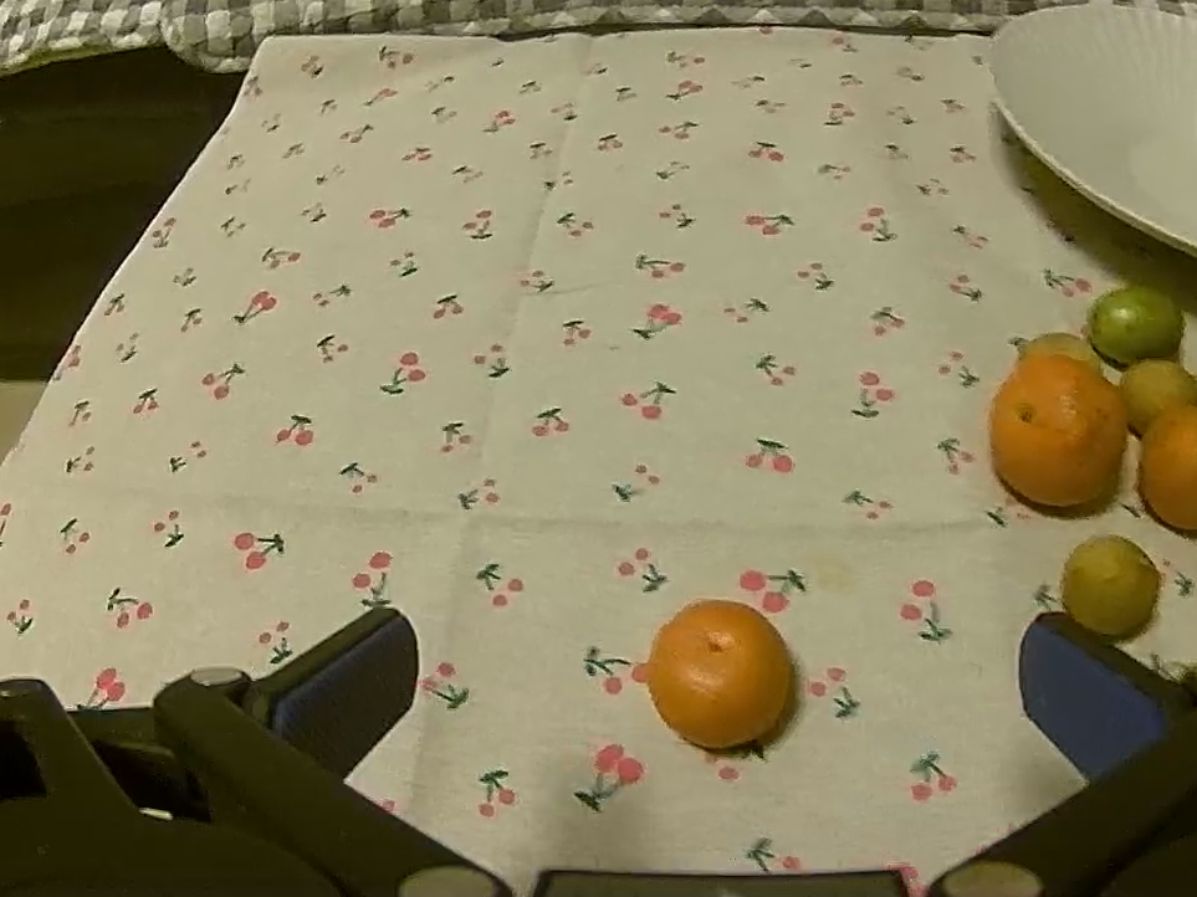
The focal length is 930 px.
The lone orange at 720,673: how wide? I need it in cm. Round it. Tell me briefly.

Looks like 4 centimetres.

